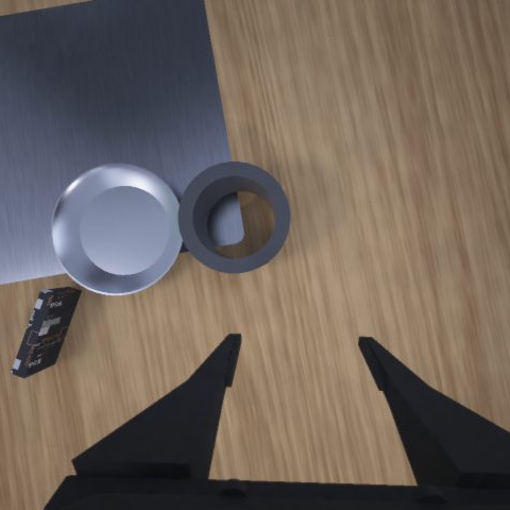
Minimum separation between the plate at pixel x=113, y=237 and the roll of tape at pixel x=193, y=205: 7 mm
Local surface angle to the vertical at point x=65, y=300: 0 degrees
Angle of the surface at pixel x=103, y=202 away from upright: 90 degrees
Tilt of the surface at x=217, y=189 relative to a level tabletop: 90 degrees
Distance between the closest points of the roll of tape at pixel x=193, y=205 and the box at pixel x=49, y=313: 139 mm
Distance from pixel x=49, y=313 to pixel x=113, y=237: 92 mm
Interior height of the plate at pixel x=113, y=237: 12 mm
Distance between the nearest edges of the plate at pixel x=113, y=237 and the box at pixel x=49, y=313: 13 mm
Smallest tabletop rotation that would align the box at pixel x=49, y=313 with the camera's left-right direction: 71 degrees
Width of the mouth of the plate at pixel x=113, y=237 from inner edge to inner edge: 136 mm
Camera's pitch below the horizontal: 85 degrees
